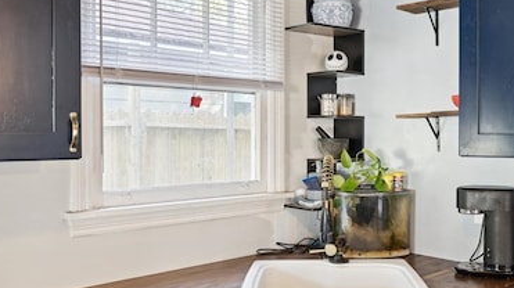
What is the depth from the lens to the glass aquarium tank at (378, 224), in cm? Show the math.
Edges: (332, 224), (413, 224)
True size parallel to the image plane ≈ 32.8 cm
Size in pixels = 413 - 332 = 81 px
Focal length ≈ 560 px
Distance = focal length * true size / size in pixels = 560 * 32.8 / 81 = 226.8 cm
